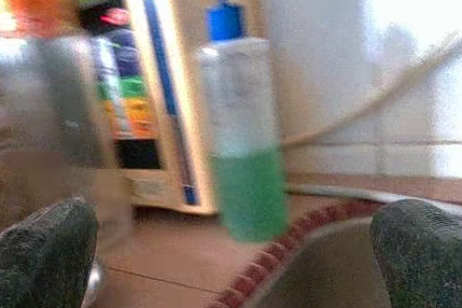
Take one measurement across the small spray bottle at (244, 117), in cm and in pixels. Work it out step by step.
True span ≈ 5.3 cm
Opposite edges: (211, 121), (274, 114)
Span in pixels = sqrt((274 - 211)^2 + (121 - 114)^2) = 63 px
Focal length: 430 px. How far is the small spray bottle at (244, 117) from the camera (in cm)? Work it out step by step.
Distance from the camera = focal length * true span / span in pixels = 430 * 5.3 / 63 = 36.2 cm
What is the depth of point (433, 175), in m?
0.453
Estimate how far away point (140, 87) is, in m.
0.398
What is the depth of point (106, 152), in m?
0.443
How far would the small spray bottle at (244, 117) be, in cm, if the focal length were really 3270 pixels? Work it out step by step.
Distance from the camera = focal length * true span / span in pixels = 3270 * 5.3 / 63 = 275.1 cm
